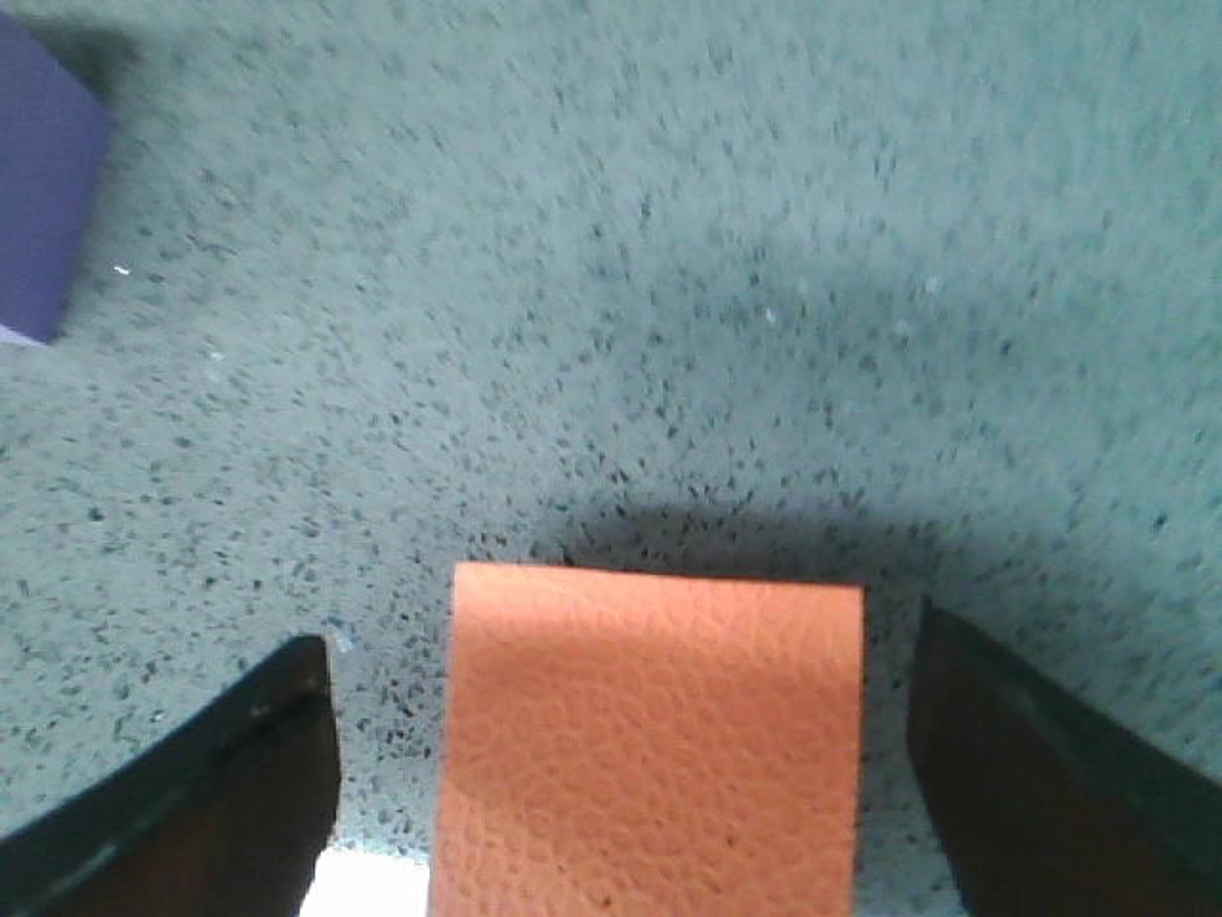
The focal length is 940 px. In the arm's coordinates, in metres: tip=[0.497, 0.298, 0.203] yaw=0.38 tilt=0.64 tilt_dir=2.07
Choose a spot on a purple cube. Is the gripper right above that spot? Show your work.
Purple cube: pixel (52, 125)
Where the gripper would land: (639, 695)
Error right in the picture ≈ -0.126 m
Error up in the picture ≈ 0.122 m
Picture right, in the arm's axes = (cos(yaw), sin(yaw)) = (cos(0.38), sin(0.38)) = (0.929, 0.371)
Picture up, in the arm's axes = (-sin(yaw), cos(yaw)) = (-0.371, 0.929)
Move = error right × picture right + error up × picture up = -0.126 × (0.929, 0.371) + 0.122 × (-0.371, 0.929) = (-0.162, 0.067) m
New position = tip + move = (0.497, 0.298) + (-0.162, 0.067) = (0.335, 0.365) m
Distance to move = √((-0.162)² + 0.067²) = 0.175 m
Lined up (within 0.02 m)? 0.175 ≥ 0.02, so no
